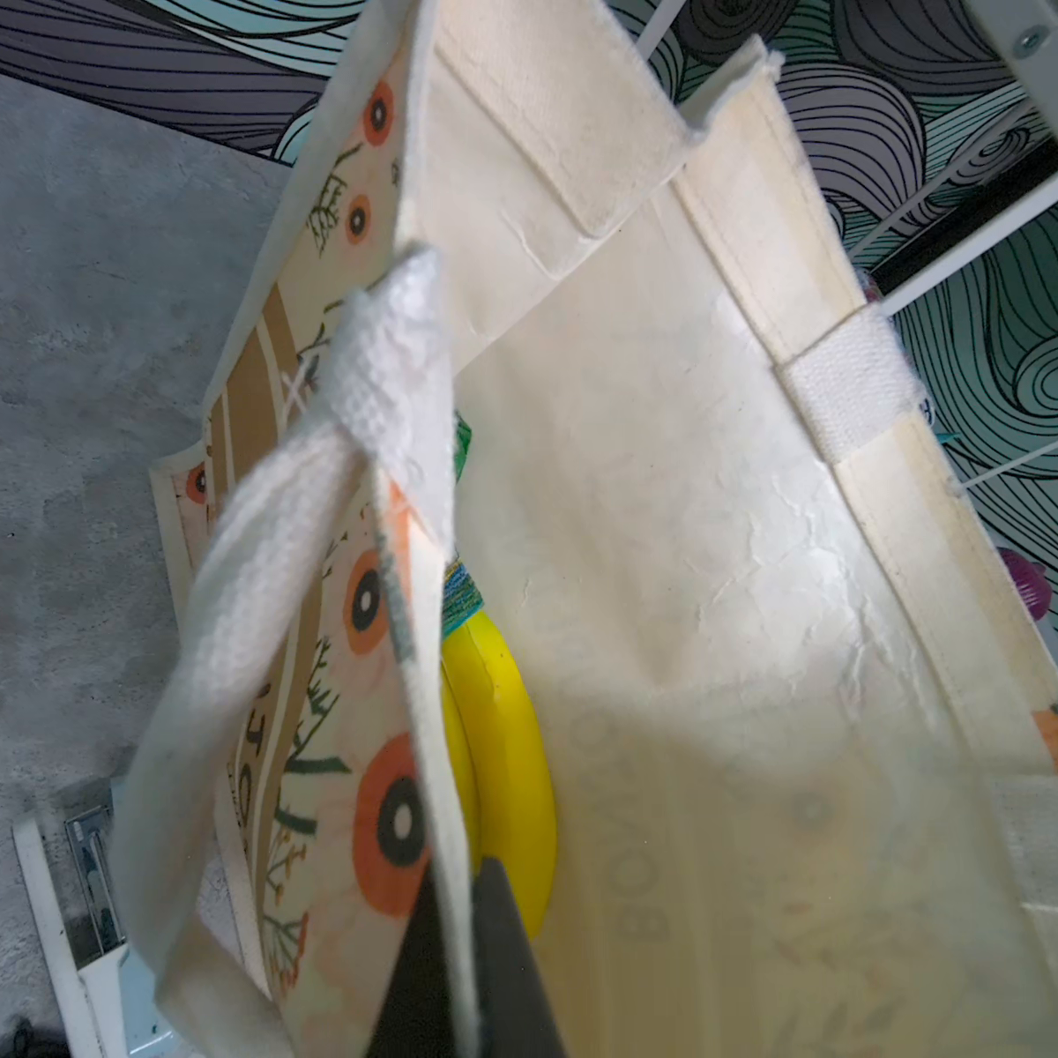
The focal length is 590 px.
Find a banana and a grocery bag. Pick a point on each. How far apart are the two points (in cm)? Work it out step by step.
Banana: at (482, 677), depth ≈ 30.4 cm
Grocery bag: at (859, 865), depth ≈ 22.9 cm
Gap in the image plane ≈ 15.2 cm
Depth gap = 30.4 − 22.9 = 7.5 cm
Total distance = √(gap in the image plane² + depth gap²) = √(15.2² + 7.5²) = 16.9 cm
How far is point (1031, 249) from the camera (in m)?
0.660
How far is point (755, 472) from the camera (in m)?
0.217
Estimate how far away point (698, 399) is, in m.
0.215
